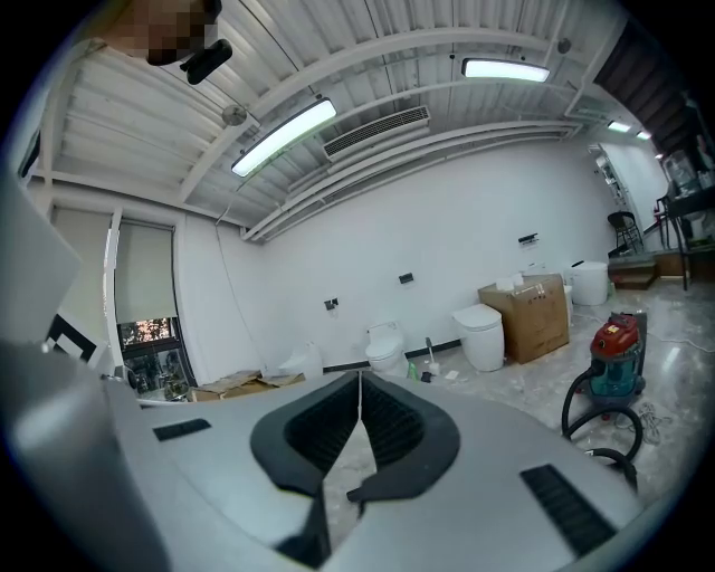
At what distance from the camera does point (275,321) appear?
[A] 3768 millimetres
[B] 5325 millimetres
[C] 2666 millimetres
C
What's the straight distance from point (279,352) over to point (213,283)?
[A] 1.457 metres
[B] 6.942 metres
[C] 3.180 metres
A
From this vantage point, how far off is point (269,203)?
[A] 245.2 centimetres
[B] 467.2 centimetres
A
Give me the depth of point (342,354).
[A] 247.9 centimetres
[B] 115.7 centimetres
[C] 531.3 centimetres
A
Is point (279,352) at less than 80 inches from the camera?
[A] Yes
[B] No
B
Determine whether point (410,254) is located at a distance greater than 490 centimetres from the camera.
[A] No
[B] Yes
A
